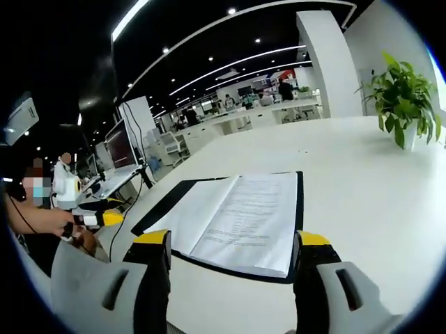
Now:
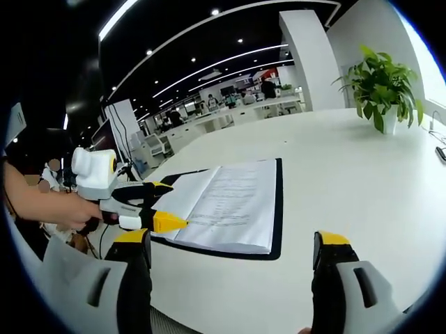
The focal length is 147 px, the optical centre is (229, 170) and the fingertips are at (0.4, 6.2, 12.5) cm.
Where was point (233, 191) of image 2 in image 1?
[252, 206]
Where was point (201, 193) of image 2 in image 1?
[219, 206]
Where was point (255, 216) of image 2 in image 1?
[274, 237]
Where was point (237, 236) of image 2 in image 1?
[256, 258]
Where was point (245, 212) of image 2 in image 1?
[264, 232]
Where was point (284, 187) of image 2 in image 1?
[305, 206]
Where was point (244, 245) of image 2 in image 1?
[263, 268]
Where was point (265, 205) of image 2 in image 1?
[284, 226]
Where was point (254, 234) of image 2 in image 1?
[273, 257]
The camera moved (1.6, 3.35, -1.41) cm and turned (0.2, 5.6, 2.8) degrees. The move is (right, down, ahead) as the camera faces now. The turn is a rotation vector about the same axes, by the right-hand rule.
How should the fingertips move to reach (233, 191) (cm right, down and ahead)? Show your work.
Same point in image 1: (252, 206)
Lens distortion: too large to triangulate
Depth: about 34.6 cm
Right of the camera = (x - centre x) * depth / focal length = (233 - 229) * 34.6 / 147 = 0.9 cm
Down from the camera = (y - centre y) * depth / focal length = (191 - 170) * 34.6 / 147 = 4.9 cm
Offset = (right, down, depth) - fingertips = (0.9, 4.9, 34.6) - (0.4, 6.2, 12.5) = (0.5, -1.3, 22.1) cm
Would the fingertips close on that exact spot? no
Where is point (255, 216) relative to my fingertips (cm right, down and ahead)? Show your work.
Same point in image 1: (274, 237)
Lens distortion: too large to triangulate
Depth: about 24.8 cm
Right of the camera: about 4.6 cm
Down from the camera: about 8.1 cm
Offset = (right, down, depth) - fingertips = (4.6, 8.1, 24.8) - (0.4, 6.2, 12.5) = (4.2, 1.9, 12.3) cm
Would the fingertips close on that exact spot? no
